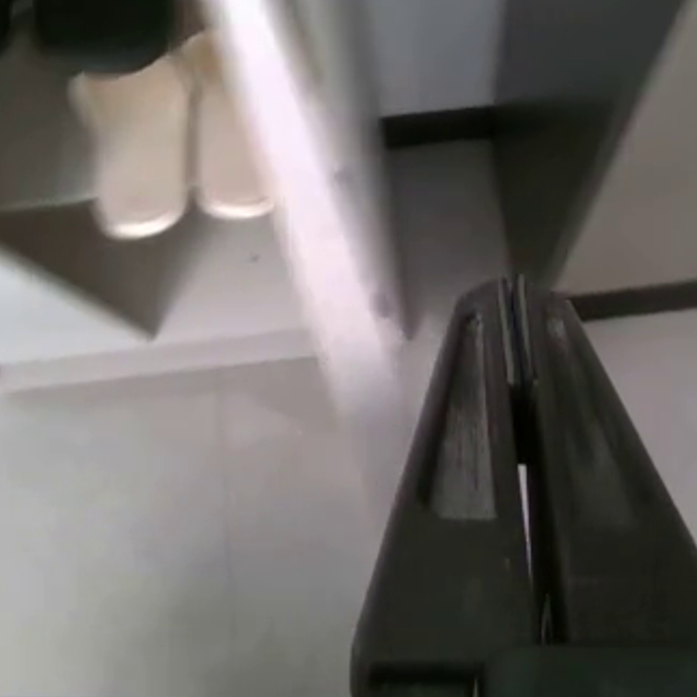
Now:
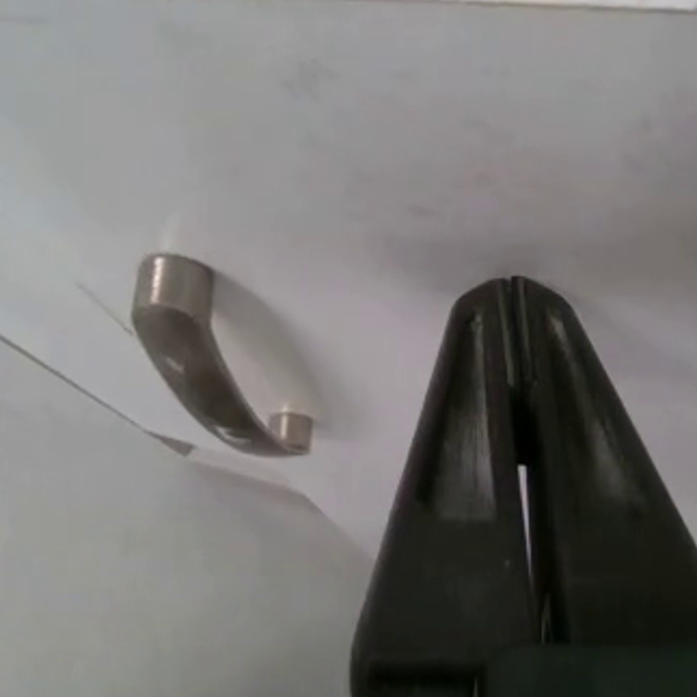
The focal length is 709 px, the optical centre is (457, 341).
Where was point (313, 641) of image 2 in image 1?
[170, 499]
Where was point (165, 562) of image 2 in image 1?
[12, 486]
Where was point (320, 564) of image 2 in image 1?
[151, 436]
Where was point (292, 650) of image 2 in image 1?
[154, 512]
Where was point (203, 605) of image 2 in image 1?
[62, 507]
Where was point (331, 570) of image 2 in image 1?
[162, 438]
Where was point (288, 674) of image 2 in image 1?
[157, 532]
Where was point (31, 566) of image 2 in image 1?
out of view
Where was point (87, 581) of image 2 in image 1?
out of view
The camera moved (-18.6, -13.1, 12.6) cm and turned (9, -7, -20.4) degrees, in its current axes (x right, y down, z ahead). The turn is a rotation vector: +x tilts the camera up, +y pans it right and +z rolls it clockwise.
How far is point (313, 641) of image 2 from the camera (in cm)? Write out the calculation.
In image 1: (170, 499)
Lens distortion: small
With the camera's turn undone = (170, 499) rotated by (-9, 7, 20.4) degrees = (201, 512)
Parallax in y = 512 − 641 = -129 px
Pixels from centre = 512 − 341 = 171 px
Depth = (focal length × move down − pixels from centre × move ahead) / parallax = (709 × (-13.1) − 171 × 12.6) / (-129) = (-9287.9 − 2154.6) / (-129) = -11442.5 / (-129) = 88.7 cm
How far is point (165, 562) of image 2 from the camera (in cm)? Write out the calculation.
In image 1: (12, 486)
Lens distortion: small
With the camera's turn undone = (12, 486) rotated by (-9, 7, 20.4) degrees = (74, 444)
Parallax in y = 444 − 562 = -118 px
Pixels from centre = 444 − 341 = 103 px
Depth = (focal length × move down − pixels from centre × move ahead) / parallax = (709 × (-13.1) − 103 × 12.6) / (-118) = (-9287.9 − 1297.8) / (-118) = -10585.7 / (-118) = 89.7 cm
